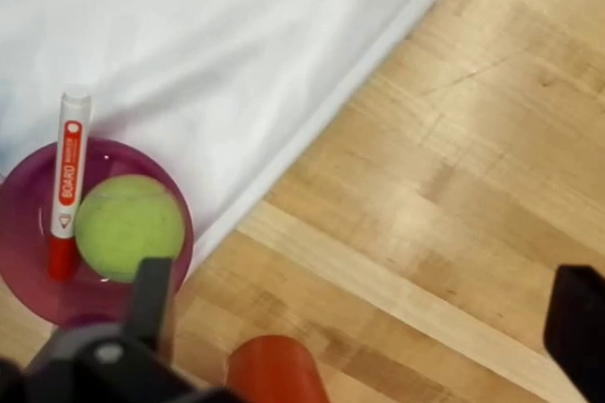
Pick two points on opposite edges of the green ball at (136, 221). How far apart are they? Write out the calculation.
Actual span ≈ 6.3 cm
Edge pixels: (79, 250), (178, 201)
Span in pixels = sqrt((178 - 79)^2 + (250 - 201)^2) = 110 px
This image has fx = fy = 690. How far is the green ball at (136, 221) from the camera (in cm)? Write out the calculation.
Distance from the camera = focal length * actual span / span in pixels = 690 * 6.3 / 110 = 39.5 cm
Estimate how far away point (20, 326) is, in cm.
46.0
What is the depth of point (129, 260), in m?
0.38
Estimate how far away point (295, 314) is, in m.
0.46
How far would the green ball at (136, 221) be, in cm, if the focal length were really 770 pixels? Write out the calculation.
Distance from the camera = focal length * actual span / span in pixels = 770 * 6.3 / 110 = 44.1 cm
